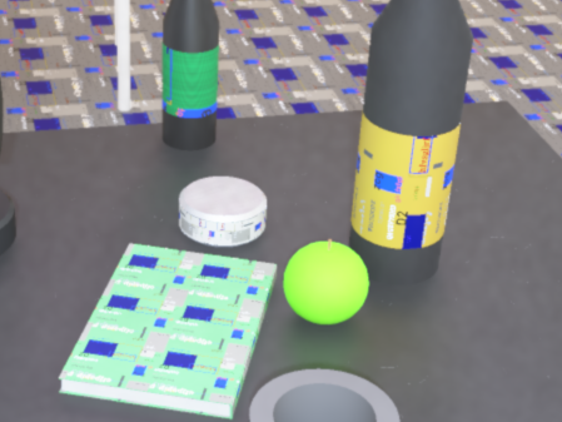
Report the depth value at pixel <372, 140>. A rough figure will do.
1047 millimetres
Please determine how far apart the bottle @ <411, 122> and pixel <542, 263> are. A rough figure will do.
232 millimetres
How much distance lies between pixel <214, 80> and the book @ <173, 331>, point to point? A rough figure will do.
372 millimetres
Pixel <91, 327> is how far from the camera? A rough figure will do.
997 millimetres
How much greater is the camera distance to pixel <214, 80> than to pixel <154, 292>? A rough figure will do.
236 millimetres
